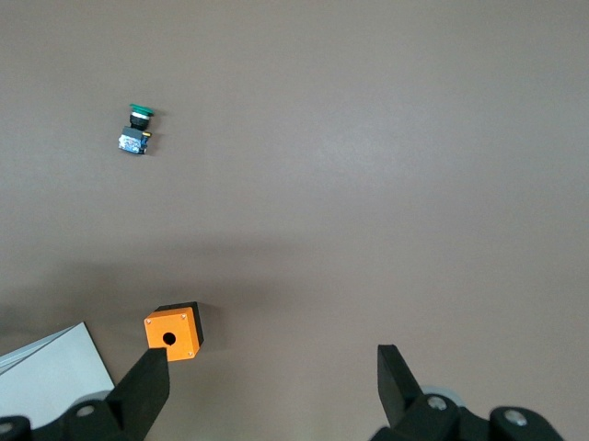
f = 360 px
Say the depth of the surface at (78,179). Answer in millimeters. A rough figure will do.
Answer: 622 millimeters from the camera.
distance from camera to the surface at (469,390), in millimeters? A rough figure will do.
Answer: Roughly 657 millimeters from the viewpoint.
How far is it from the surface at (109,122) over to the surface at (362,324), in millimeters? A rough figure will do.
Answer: Looks like 571 millimeters.
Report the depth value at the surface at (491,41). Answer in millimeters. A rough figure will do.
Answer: 595 millimeters or so.
